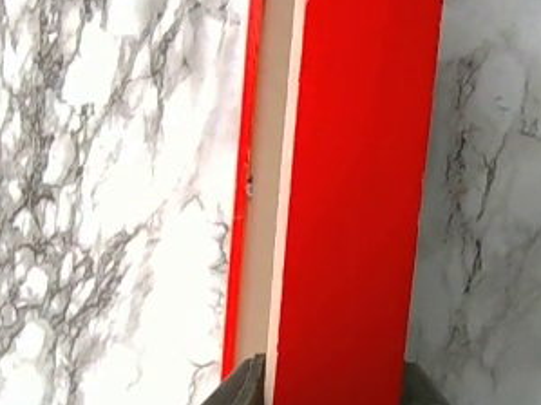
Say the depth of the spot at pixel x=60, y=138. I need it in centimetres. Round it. 52 cm
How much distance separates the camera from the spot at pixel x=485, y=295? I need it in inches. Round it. 15 in
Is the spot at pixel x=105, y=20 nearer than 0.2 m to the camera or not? nope
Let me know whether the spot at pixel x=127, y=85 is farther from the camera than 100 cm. nope
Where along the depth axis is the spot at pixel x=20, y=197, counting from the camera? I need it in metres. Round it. 0.54 m
